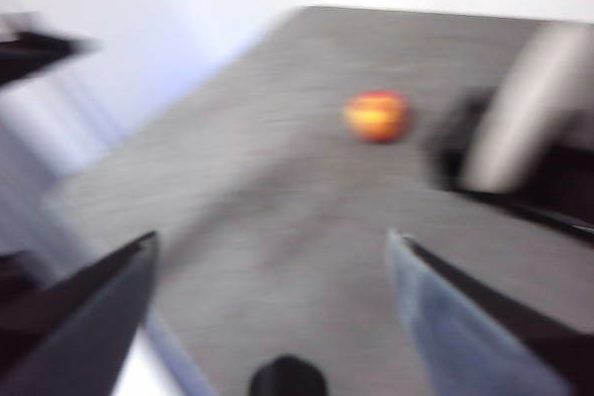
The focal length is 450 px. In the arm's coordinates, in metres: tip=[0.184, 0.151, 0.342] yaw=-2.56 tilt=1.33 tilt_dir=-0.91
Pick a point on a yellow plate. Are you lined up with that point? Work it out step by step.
Yellow plate: at (524, 108)
Going straight down, the gripper lands: below the picture
Error right in the picture ~ 0.166 m
Error up in the picture ~ 0.237 m
Picture right, in the arm's axes = (cos(yaw), sin(yaw)) = (cos(-2.56), sin(-2.56)) = (-0.836, -0.549)
Picture up, in the arm's axes = (-sin(yaw), cos(yaw)) = (0.549, -0.836)
Move = error right * picture right + error up * picture up = 0.166 * (-0.836, -0.549) + 0.237 * (0.549, -0.836) = (-0.009, -0.289) m
Target = tip + move = (0.184, 0.151) + (-0.009, -0.289) = (0.175, -0.138) m
Distance to move = sqrt((-0.009)**2 + (-0.289)**2) = 0.289 m
Lined up (within 0.02 m)? 0.289 >= 0.02, so no
